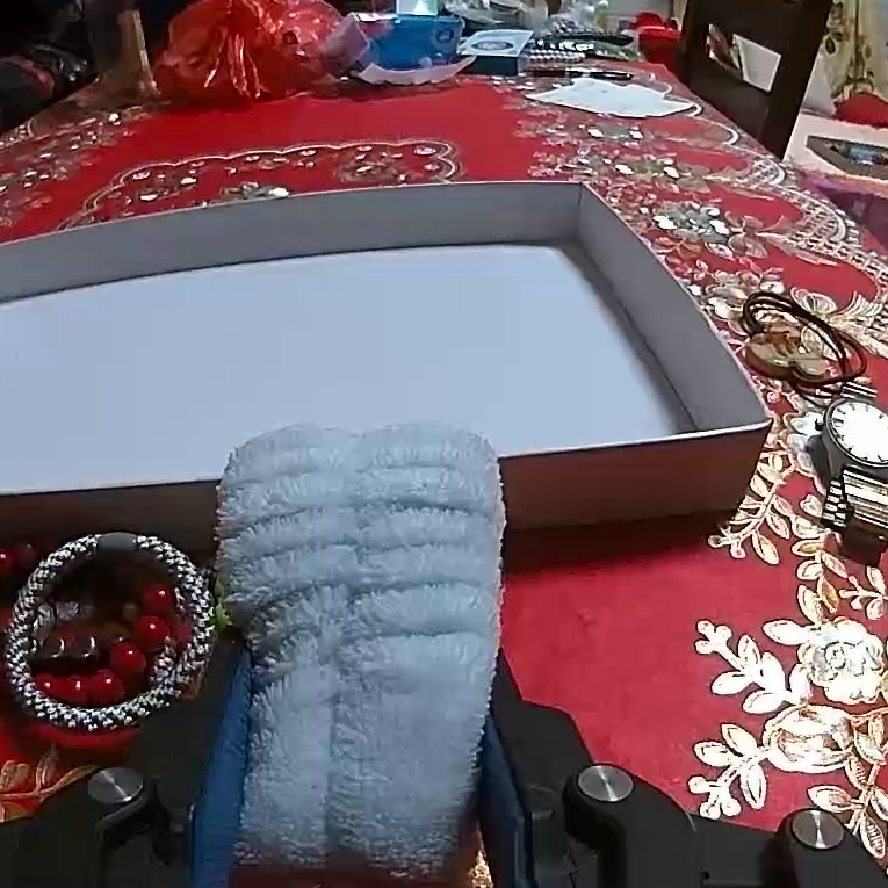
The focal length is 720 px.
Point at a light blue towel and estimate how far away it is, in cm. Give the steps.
Location: (359, 546)
Opposite edges: (252, 657), (495, 657)
Span in the image = 495 − 252 = 243 px
Physical span ≈ 3.7 cm
Depth = focal length × physical span / span in the image = 720 × 3.7 / 243 = 11.0 cm
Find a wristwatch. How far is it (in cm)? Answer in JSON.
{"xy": [861, 441], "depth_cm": 20.3}
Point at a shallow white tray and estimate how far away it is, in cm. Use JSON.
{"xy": [81, 378], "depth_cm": 29.7}
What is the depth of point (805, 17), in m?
0.50
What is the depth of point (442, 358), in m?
0.28
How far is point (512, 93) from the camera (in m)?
0.65
